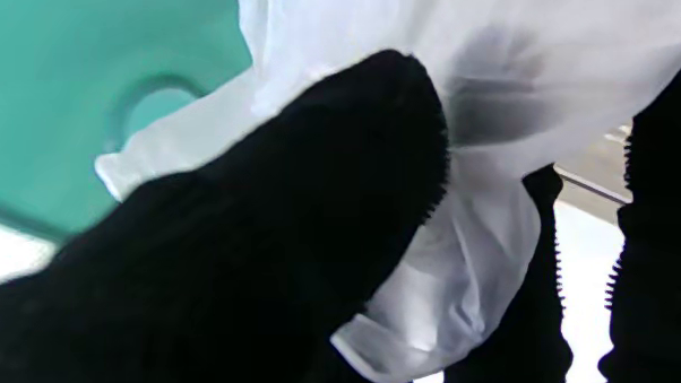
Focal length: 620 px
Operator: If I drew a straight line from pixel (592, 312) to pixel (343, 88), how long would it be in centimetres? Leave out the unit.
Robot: 41.2
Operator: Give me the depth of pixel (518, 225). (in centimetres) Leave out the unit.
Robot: 11.1
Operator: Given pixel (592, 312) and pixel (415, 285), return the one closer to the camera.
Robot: pixel (415, 285)
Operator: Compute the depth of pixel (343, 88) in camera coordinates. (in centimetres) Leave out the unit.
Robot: 8.3
